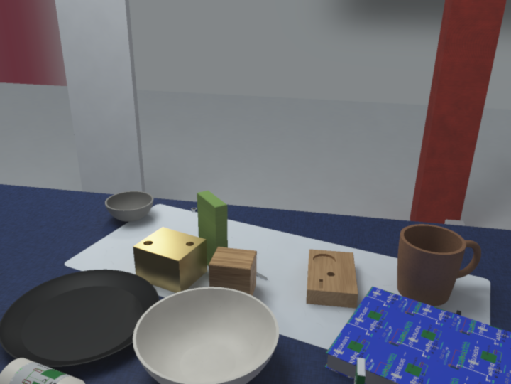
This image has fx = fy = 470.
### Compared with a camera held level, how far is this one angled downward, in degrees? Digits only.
23

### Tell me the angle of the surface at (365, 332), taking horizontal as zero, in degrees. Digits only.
0

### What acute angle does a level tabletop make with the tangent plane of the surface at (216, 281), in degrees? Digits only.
90

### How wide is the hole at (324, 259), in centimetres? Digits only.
3.3

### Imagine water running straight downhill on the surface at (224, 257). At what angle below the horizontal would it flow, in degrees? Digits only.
0

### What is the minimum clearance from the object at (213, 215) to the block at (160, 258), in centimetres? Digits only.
0.7

